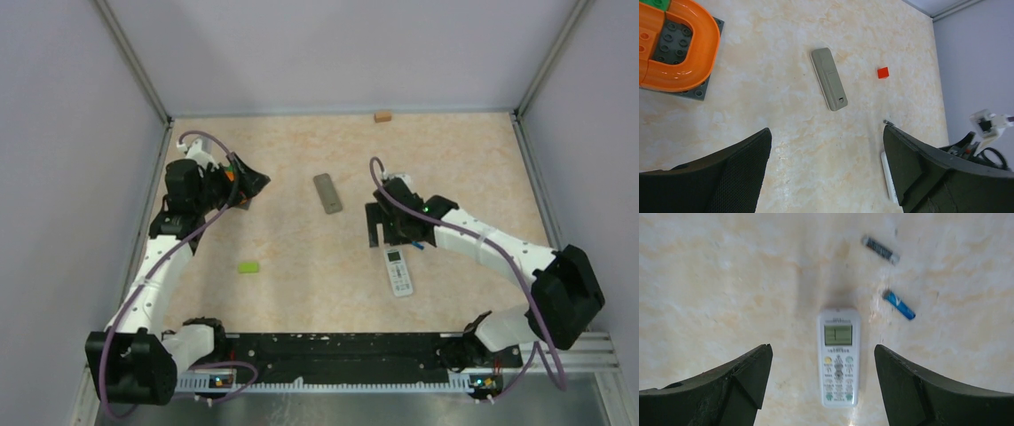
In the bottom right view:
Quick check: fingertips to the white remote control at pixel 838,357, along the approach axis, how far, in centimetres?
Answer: Looks like 3.2 cm.
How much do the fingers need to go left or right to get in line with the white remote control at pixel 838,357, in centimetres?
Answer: About 1.9 cm right, I think.
